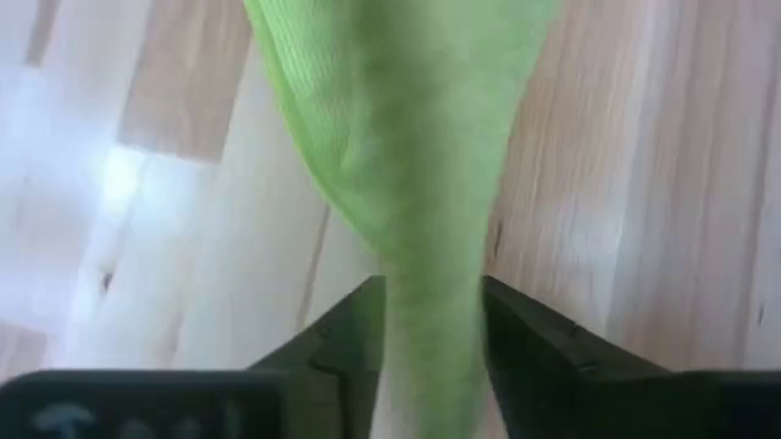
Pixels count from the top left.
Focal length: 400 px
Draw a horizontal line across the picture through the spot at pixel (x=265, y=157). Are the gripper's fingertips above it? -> No
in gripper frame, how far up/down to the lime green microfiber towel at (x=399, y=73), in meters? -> Up by 0.056 meters
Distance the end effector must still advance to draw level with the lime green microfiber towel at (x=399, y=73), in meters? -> Approx. 0.033 meters
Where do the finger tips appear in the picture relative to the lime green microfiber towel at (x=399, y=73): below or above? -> Below
